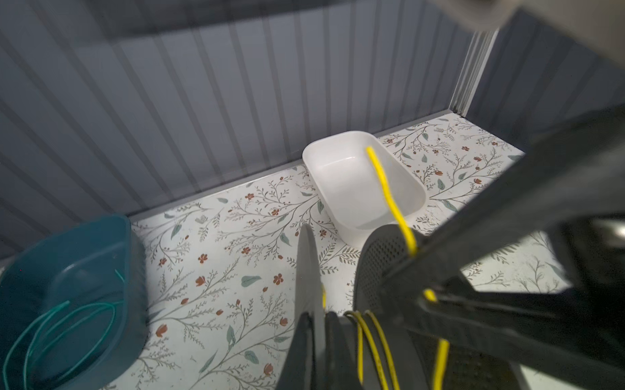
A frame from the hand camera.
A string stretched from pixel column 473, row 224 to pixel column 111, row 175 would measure 22.8 inches.
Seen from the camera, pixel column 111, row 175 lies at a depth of 17.6 inches.
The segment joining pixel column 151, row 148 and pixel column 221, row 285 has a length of 11.2 inches.
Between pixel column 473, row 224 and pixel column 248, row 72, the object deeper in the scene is pixel column 248, row 72.
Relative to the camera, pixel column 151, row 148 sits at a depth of 17.5 inches.
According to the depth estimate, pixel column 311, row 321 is 3.4 inches from the camera.
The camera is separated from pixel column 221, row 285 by 14.3 inches.
